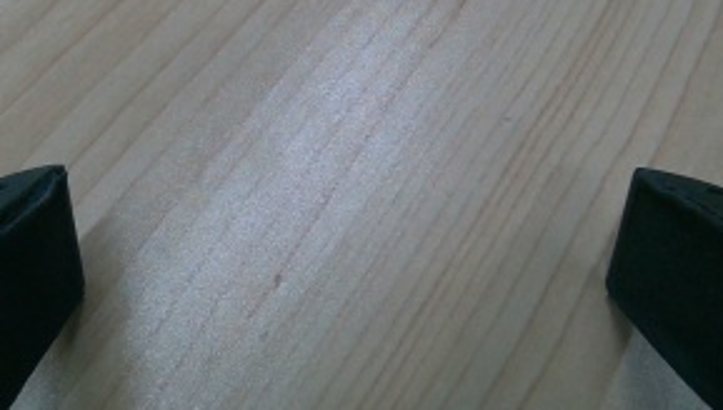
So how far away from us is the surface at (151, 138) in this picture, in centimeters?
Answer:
10 cm
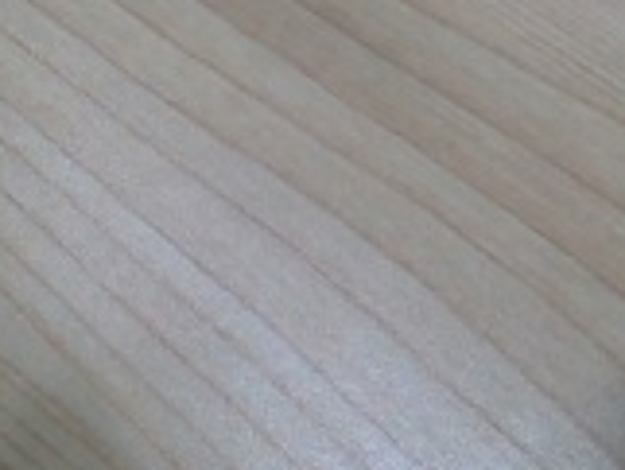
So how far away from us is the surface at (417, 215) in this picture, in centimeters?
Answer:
12 cm
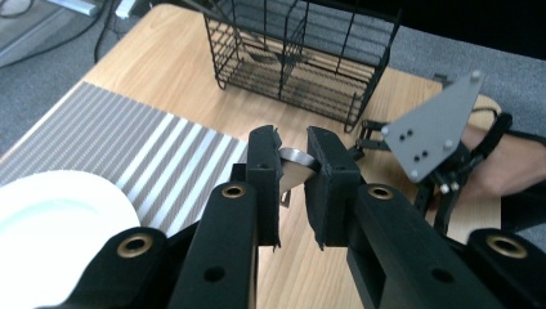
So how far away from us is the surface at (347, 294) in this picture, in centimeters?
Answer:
29 cm
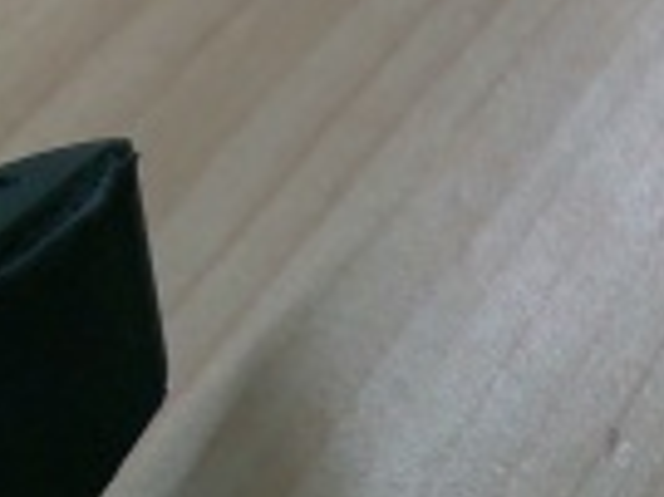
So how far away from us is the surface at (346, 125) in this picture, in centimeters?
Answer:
12 cm
